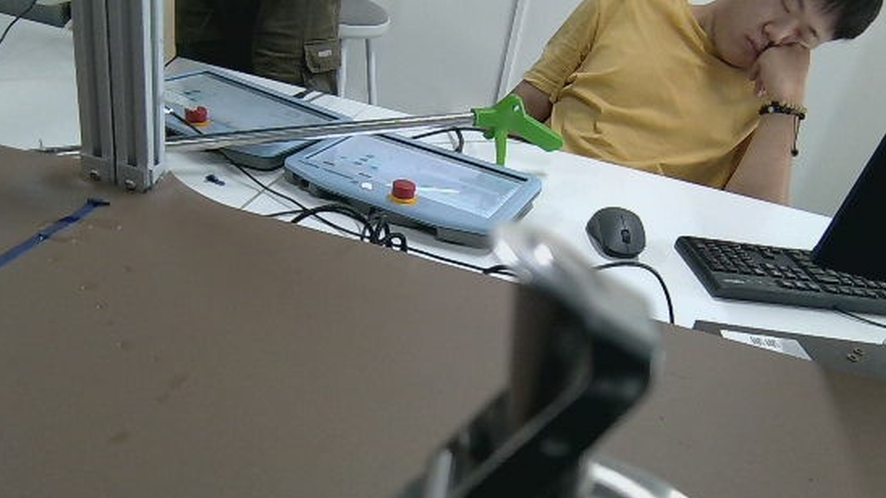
Prompt: Roughly how far is the keyboard near (734, 270) from the mouse near (613, 227) in the actual scene (meters)?
Response: Between the keyboard near (734, 270) and the mouse near (613, 227), the distance is 0.161 metres.

Prompt: How wide does the hand have to open to take the mouse (meters)?
Response: A gripper closing on the mouse needs an opening of about 0.073 metres.

